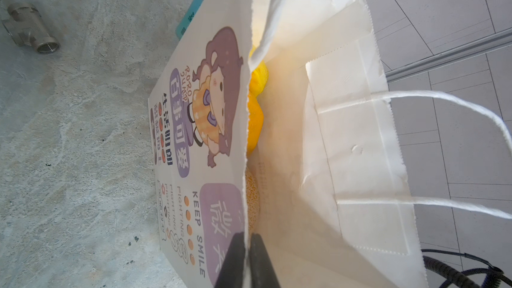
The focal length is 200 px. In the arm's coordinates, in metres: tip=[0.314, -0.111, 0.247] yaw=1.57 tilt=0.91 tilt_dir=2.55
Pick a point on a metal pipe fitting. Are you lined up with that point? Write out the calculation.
Metal pipe fitting: at (25, 27)
Going straight down, the gripper lands at: (216, 229)
Offset right in the image ~ -0.147 m
Offset up in the image ~ 0.186 m
Image right, in the arm's axes = (cos(yaw), sin(yaw)) = (cos(1.57), sin(1.57)) = (0.001, 1.000)
Image up, in the arm's axes = (-sin(yaw), cos(yaw)) = (-1.000, 0.001)
Move = offset right * image right + offset up * image up = -0.147 * (0.001, 1.000) + 0.186 * (-1.000, 0.001) = (-0.186, -0.147) m
Target = tip + move = (0.314, -0.111) + (-0.186, -0.147) = (0.128, -0.258) m
Length of the move = sqrt((-0.186)**2 + (-0.147)**2) = 0.237 m
Lined up (within 0.02 m)? 0.237 >= 0.02, so no
